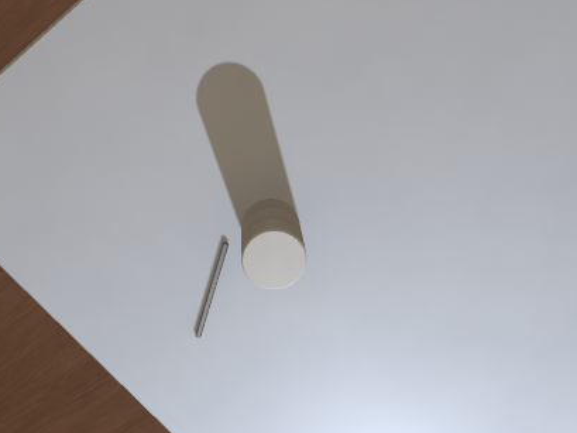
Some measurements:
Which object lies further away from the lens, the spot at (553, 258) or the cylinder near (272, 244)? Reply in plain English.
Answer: Of the spot at (553, 258) and the cylinder near (272, 244), the one sitting further away is the spot at (553, 258).
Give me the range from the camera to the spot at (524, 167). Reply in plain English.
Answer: In this image, the depth of the spot at (524, 167) is roughly 455mm.
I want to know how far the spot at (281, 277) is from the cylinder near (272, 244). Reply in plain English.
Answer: The cylinder near (272, 244) lies at a distance from the spot at (281, 277) of about 22mm.
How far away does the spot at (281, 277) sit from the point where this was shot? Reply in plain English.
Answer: From the lens, the spot at (281, 277) is about 407mm away.
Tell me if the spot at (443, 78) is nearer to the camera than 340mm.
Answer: No.
